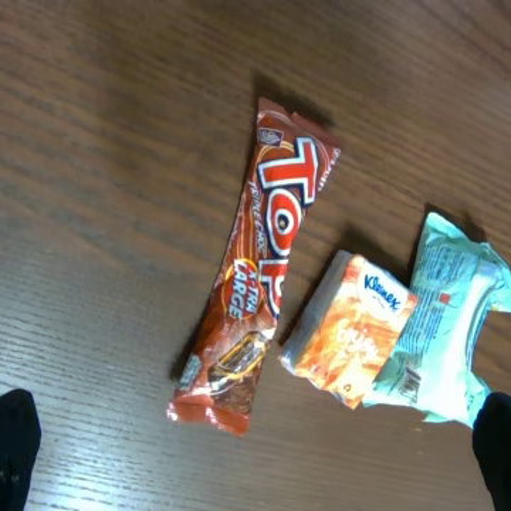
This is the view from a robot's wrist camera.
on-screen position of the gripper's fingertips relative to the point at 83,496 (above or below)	above
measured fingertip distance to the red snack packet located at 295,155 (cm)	15.7
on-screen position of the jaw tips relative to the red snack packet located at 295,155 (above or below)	below
